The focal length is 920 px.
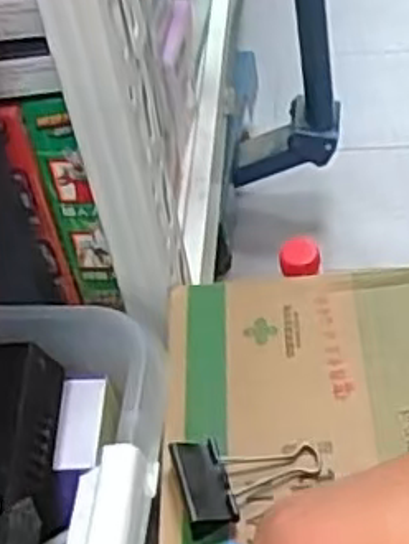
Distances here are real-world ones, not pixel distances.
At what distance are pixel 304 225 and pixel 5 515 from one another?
653 millimetres

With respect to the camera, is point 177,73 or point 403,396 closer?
point 403,396

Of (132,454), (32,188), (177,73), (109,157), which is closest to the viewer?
(132,454)

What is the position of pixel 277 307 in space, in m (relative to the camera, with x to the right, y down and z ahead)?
(0.049, 0.023, 0.609)

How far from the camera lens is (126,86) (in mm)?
534

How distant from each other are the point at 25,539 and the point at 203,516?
0.100m

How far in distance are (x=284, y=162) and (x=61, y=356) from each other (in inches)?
19.38

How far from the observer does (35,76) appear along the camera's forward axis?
1.976ft

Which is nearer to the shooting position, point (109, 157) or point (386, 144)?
point (109, 157)

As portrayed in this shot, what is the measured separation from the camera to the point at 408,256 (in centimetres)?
105.3

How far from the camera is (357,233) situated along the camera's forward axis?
107.3 centimetres

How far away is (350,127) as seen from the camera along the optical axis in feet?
3.946

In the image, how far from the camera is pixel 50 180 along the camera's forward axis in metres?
0.672

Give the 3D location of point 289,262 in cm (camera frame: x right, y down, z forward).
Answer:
(6.8, -0.7, 73.1)

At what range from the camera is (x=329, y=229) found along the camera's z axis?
1.079 metres

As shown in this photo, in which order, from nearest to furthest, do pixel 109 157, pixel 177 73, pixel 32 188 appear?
pixel 109 157
pixel 32 188
pixel 177 73

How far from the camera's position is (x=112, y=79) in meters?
0.524

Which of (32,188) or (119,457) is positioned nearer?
(119,457)

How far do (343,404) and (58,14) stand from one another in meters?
0.274

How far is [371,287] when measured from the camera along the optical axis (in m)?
0.609

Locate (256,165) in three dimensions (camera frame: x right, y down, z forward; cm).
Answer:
(6.0, -12.2, 105.4)

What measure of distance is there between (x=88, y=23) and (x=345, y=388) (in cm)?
25.7

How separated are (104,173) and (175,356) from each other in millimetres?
125
